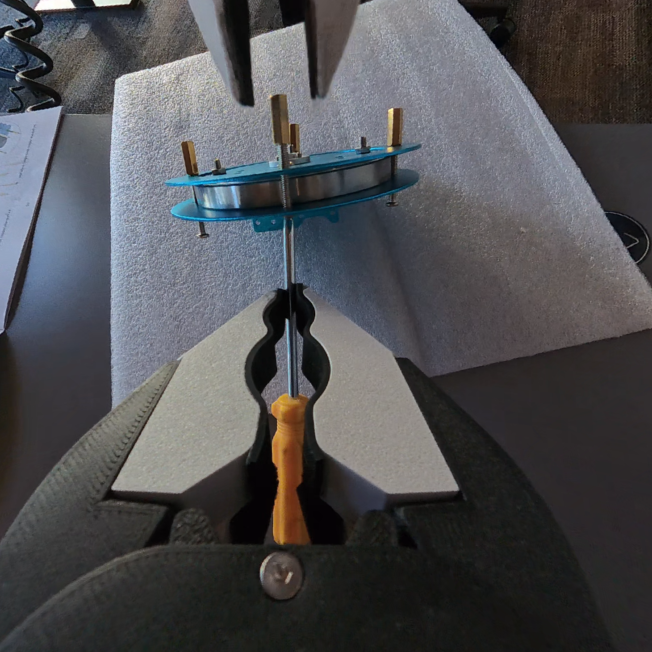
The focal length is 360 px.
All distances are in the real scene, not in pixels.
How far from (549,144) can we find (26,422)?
0.349 meters

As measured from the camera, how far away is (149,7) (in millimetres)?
1521

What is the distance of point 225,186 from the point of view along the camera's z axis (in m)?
0.130

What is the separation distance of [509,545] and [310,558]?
32 mm

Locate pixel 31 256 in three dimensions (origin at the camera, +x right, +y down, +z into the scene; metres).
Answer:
(-0.217, -0.051, 0.245)

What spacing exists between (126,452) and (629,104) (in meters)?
1.445

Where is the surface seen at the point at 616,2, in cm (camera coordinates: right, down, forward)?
(86.8, -97.9, 117.4)

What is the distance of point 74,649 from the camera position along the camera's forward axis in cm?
4.1

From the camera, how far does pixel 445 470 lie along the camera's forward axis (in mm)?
70

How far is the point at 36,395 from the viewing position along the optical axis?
0.208 metres

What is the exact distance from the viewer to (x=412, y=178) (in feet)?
0.493

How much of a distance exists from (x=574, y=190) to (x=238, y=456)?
225 mm

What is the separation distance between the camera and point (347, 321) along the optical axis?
0.367 feet

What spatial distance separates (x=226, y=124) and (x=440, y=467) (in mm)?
272

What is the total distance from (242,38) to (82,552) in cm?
13.3

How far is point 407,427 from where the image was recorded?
0.258 ft

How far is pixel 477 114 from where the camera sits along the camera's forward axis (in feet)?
0.756

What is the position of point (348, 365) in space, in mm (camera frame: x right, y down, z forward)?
(5, 10, 95)
